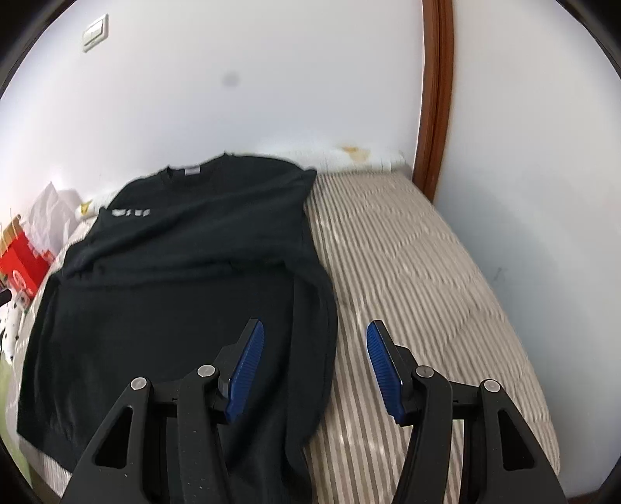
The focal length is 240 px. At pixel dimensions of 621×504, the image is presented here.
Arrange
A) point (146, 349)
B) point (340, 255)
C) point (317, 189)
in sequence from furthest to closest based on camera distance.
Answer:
point (317, 189) > point (340, 255) > point (146, 349)

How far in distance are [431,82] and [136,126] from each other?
0.685 metres

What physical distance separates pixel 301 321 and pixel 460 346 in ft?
0.562

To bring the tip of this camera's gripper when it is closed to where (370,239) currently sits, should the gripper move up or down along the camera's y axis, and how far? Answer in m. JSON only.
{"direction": "up", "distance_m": 0.072}

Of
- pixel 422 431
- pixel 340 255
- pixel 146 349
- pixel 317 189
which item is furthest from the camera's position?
pixel 317 189

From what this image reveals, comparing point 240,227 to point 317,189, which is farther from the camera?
point 317,189

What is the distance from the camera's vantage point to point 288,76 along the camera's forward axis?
0.387 m

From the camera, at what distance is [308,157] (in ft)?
1.565

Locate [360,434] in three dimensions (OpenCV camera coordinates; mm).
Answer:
(37, 141, 162)

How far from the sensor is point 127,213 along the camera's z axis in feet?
1.291

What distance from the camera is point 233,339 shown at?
0.216m

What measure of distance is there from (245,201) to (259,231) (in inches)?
3.60

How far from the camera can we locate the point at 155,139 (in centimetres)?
41.6

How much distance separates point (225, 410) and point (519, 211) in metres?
0.468

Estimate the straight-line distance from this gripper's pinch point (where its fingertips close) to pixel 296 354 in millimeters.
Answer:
80

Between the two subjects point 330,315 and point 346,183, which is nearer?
point 330,315

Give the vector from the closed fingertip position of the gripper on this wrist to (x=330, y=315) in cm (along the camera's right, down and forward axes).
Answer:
(1.2, 1.1, 9.3)

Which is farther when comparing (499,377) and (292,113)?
(292,113)

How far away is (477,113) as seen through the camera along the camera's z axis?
324 millimetres

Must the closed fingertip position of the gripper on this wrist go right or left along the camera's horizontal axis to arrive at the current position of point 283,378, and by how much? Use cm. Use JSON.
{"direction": "left", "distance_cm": 2.9}

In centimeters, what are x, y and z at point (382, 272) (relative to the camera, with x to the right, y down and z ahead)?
(8.3, 0.9, 29.2)

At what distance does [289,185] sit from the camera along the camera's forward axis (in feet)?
1.367

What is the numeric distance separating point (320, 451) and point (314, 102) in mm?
575

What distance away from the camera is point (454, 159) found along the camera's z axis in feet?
1.460

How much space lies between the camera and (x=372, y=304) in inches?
10.18

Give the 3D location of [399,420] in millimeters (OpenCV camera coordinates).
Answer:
(26, 49, 62)

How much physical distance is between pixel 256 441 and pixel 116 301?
271 mm
